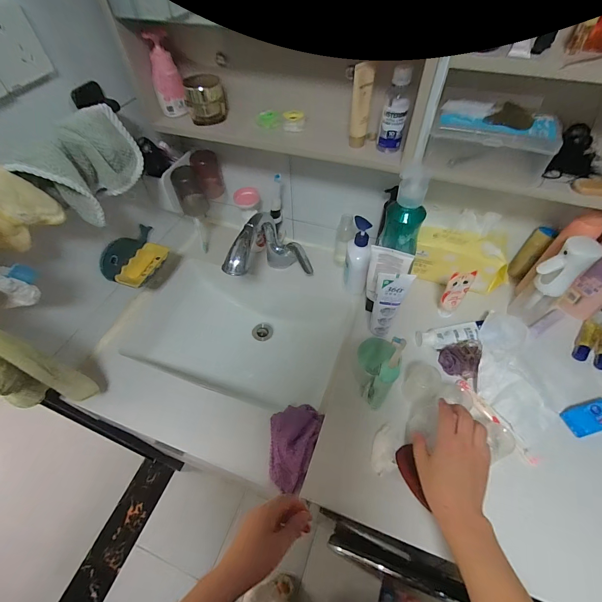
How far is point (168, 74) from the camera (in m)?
0.559
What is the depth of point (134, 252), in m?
0.677
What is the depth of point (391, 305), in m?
0.529
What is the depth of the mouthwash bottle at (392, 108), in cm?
50.1
